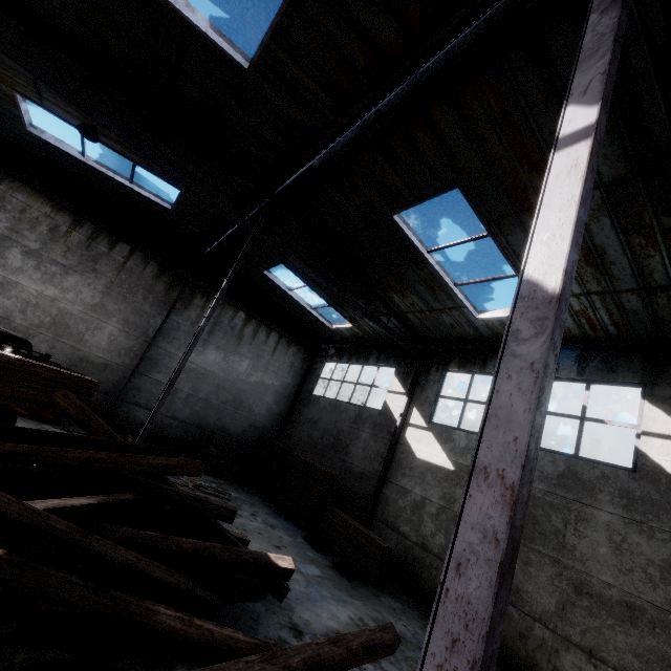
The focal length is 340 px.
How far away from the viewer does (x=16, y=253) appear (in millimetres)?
12508

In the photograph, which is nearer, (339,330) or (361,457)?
(361,457)

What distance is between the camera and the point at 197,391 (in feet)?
52.9

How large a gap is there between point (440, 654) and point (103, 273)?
16673 mm

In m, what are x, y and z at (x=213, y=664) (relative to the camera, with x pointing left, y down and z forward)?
(1.23, 3.32, 3.39)

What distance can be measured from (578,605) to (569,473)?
2.61m

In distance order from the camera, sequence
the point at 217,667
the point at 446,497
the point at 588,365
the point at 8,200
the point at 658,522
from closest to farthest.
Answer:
1. the point at 217,667
2. the point at 658,522
3. the point at 588,365
4. the point at 446,497
5. the point at 8,200

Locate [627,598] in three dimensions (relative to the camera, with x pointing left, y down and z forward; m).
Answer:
(-5.64, 5.08, 6.48)

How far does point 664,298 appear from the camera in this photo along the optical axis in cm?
688

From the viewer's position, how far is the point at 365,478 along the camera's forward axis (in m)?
12.7

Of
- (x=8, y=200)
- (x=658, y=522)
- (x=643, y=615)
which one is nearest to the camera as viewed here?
(x=643, y=615)

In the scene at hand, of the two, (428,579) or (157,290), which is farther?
(157,290)

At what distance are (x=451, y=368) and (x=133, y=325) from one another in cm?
1334

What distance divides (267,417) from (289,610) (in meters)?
12.5

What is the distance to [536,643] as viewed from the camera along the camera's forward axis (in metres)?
7.12

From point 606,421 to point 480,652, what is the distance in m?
9.06

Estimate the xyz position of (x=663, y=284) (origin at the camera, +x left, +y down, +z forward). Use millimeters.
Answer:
(-6474, -1005, 6629)

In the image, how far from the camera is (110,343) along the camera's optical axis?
14.1m

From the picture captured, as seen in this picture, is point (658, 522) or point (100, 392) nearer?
point (658, 522)

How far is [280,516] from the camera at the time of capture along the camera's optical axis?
38.5 feet

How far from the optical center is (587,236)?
6.49m

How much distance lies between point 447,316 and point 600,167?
6.16 metres

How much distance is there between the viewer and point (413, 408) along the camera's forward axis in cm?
1258
